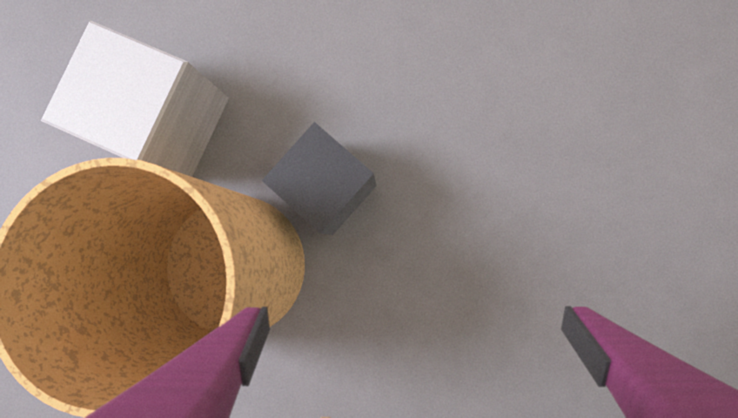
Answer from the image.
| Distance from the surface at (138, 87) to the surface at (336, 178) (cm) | 10.1 |
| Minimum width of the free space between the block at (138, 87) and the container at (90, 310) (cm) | 1.6 |
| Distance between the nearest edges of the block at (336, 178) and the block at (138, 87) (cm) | 5.3 |
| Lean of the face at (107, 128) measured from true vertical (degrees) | 90 |
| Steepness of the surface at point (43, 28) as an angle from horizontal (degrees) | 0 |
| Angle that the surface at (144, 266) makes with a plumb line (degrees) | 0 |
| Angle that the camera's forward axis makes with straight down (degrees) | 5 |
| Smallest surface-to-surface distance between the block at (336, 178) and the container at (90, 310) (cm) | 1.0 |
